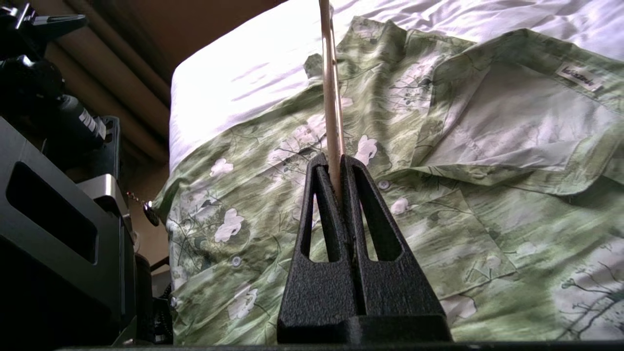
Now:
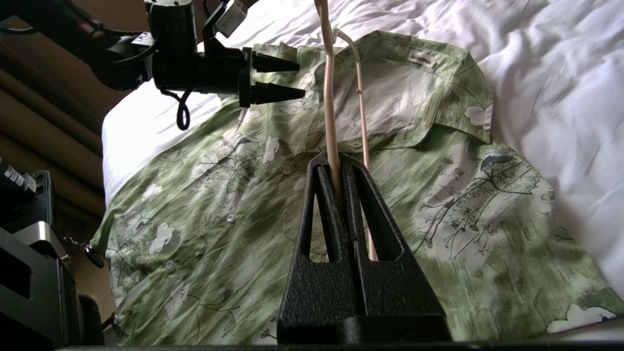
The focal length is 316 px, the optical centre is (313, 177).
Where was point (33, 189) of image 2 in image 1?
[103, 136]
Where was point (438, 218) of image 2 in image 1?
[595, 309]
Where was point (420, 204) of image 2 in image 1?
[564, 278]
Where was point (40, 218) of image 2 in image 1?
[107, 170]
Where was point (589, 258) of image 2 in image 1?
out of view
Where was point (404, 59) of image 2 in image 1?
[551, 72]
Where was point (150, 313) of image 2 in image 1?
[211, 310]
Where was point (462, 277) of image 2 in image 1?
out of view
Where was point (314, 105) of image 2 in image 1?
[422, 107]
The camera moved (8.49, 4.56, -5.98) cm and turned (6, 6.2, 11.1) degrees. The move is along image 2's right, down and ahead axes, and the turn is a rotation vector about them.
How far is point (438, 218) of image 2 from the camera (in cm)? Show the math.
In image 1: (595, 309)
Lens distortion: small
With the camera's turn undone = (595, 309) rotated by (-6, -6.2, -11.1) degrees = (570, 284)
Shift in x = 570 − 438 = 132 px
Pixels from centre = 570 − 313 = 257 px
Depth = (focal length × move right − pixels from centre × move ahead) ÷ shift = (316 × 8.49 − 257 × (-5.98)) ÷ 132 = (2682.84 − (-1536.86)) ÷ 132 = 4219.7 ÷ 132 = 32.0 cm
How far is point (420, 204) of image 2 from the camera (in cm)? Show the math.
In image 1: (564, 278)
Lens distortion: small
With the camera's turn undone = (564, 278) rotated by (-6, -6.2, -11.1) degrees = (536, 261)
Shift in x = 536 − 420 = 116 px
Pixels from centre = 536 − 313 = 223 px
Depth = (focal length × move right − pixels from centre × move ahead) ÷ shift = (316 × 8.49 − 223 × (-5.98)) ÷ 116 = (2682.84 − (-1333.54)) ÷ 116 = 4016.38 ÷ 116 = 34.6 cm
